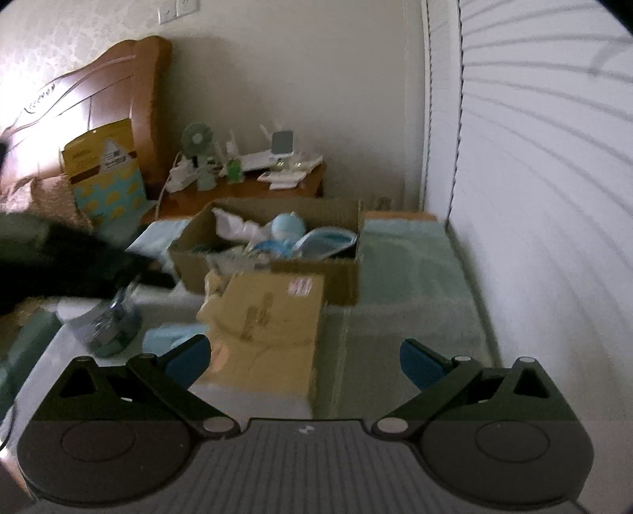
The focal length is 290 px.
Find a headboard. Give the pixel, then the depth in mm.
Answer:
[99,99], 770 mm

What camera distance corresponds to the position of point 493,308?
28.2 cm

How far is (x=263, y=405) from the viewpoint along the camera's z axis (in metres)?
0.193

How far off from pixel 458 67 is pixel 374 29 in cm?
54.0

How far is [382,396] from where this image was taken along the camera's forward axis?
22.7cm

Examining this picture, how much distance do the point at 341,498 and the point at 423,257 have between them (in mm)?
372

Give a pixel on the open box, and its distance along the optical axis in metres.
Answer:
(277, 206), 0.405 metres

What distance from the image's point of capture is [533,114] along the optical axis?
0.560 ft

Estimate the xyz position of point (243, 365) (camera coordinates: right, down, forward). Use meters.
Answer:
(-0.046, 0.068, 0.201)

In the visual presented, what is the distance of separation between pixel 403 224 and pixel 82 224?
860 millimetres

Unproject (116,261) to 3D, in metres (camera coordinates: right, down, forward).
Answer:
(-0.106, -0.005, 0.139)

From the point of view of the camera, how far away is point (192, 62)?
0.783 m

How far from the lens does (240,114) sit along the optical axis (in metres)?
0.896

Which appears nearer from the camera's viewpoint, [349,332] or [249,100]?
[349,332]

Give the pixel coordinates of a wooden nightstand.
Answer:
(245, 194)

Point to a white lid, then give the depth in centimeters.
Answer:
(77, 308), 25.6 centimeters

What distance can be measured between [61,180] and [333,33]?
961mm

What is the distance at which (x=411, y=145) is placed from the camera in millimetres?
852

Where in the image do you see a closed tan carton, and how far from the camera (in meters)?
(269,312), 0.241 meters

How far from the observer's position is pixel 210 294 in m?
0.318

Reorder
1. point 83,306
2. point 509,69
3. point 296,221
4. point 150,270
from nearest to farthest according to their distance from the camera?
point 150,270 < point 509,69 < point 83,306 < point 296,221

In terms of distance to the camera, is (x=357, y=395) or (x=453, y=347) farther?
(x=453, y=347)
